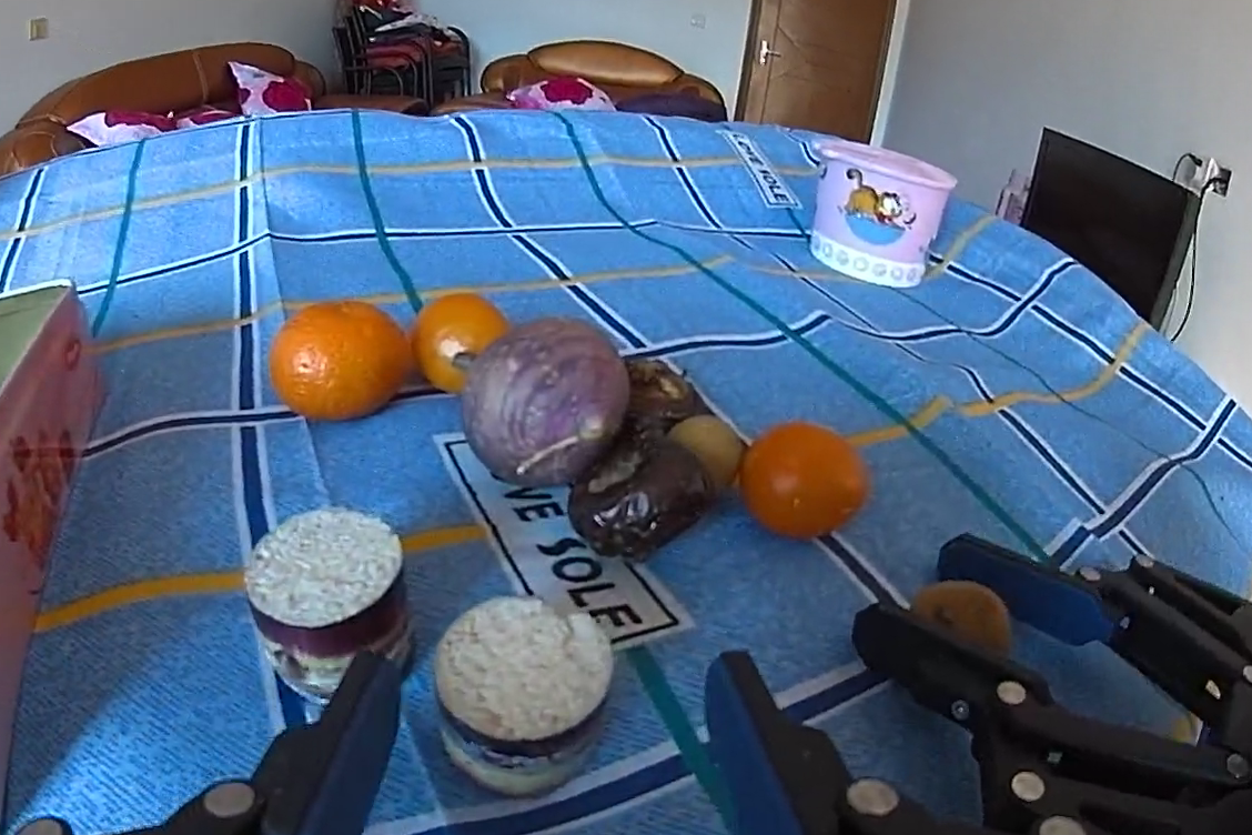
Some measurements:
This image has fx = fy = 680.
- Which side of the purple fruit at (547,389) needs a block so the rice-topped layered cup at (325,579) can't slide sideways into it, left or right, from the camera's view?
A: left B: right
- A: left
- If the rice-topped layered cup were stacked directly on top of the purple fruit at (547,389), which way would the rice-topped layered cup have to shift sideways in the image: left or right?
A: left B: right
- B: right
